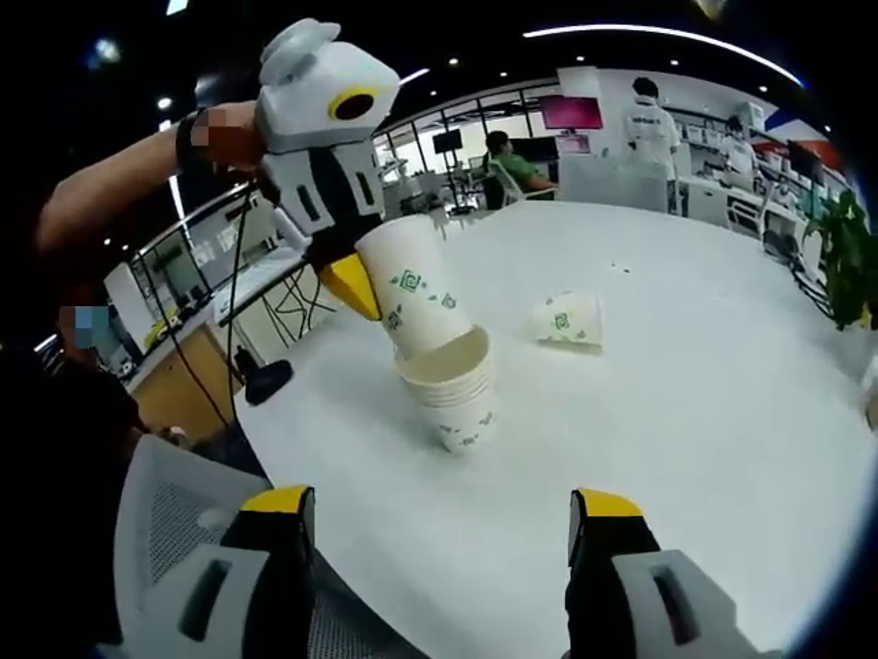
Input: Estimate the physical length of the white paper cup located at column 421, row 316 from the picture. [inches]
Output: My estimate is 3.3in.
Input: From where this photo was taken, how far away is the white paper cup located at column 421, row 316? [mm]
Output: Approximately 178mm.
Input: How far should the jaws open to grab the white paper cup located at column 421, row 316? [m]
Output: Somewhere near 0.047m.
